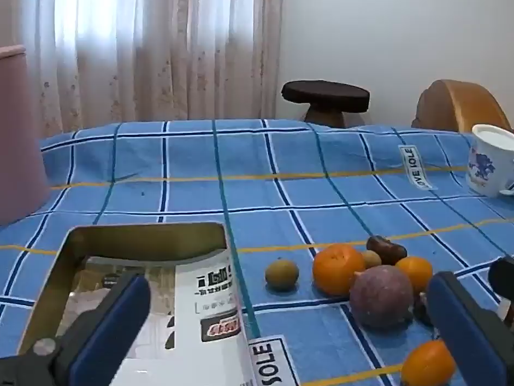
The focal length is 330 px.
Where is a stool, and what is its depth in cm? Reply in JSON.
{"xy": [325, 98], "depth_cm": 210.8}
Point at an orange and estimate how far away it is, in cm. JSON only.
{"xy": [428, 366], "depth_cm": 18.2}
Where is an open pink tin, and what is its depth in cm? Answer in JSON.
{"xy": [158, 352], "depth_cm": 20.7}
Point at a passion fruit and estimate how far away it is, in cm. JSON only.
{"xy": [382, 296], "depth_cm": 22.9}
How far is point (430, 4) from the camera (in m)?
2.136
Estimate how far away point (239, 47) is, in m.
2.069
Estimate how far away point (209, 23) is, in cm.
166.4
